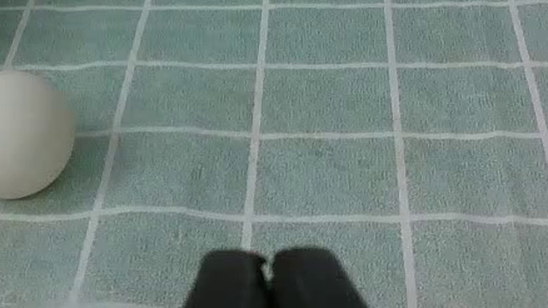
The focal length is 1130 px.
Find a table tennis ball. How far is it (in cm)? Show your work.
Position in the image: (9, 124)
Opposite edges: (10, 70), (10, 198)
Apparent size = 198 - 70 = 128 px
Actual size ≈ 4.0 cm
Distance from the camera = focal length · actual size / apparent size = 1130 · 4.0 / 128 = 35.3 cm
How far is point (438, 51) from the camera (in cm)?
41.4
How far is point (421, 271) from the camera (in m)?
0.33
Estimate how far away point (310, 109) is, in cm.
39.1
